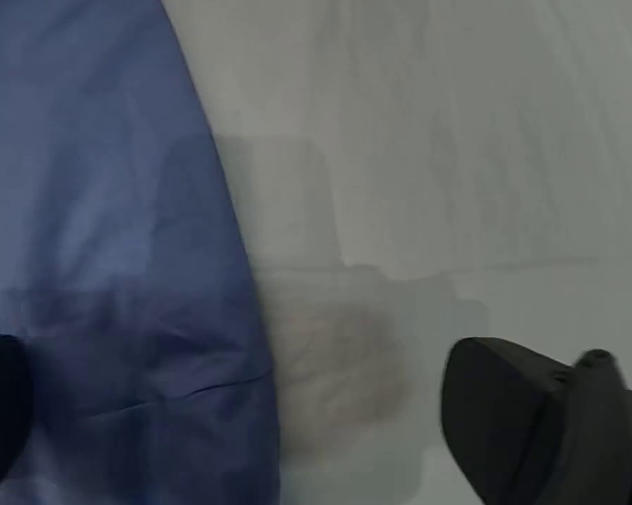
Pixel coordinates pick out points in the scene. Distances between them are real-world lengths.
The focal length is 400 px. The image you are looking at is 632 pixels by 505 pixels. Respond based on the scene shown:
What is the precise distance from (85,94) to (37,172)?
0.032 m

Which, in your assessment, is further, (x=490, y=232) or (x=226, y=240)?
(x=490, y=232)

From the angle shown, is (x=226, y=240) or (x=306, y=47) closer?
(x=226, y=240)

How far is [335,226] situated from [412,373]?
5.5 cm

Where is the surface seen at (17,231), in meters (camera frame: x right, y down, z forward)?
(-0.091, -0.002, 0.101)

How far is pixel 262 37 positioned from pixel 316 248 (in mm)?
83

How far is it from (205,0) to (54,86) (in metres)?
0.071

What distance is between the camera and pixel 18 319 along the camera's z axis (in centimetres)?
9.9

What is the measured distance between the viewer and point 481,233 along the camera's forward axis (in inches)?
5.69

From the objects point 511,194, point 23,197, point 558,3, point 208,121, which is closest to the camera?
point 23,197

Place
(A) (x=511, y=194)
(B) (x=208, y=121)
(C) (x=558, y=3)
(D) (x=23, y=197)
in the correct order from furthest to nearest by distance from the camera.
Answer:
(C) (x=558, y=3), (A) (x=511, y=194), (B) (x=208, y=121), (D) (x=23, y=197)

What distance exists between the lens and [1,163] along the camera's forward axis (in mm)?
101

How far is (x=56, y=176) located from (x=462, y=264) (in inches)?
5.49

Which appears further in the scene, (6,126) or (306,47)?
(306,47)

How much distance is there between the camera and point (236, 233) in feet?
0.393

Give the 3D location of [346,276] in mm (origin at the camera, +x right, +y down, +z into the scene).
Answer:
(10, 8, 129)

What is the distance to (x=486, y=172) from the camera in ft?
0.492

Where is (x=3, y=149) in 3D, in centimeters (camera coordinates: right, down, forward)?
(-10.2, -2.9, 10.2)

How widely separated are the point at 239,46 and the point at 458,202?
101 mm

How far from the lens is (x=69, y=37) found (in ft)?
0.367

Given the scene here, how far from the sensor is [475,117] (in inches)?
6.06

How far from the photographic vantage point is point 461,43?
161mm

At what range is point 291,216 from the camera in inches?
5.04
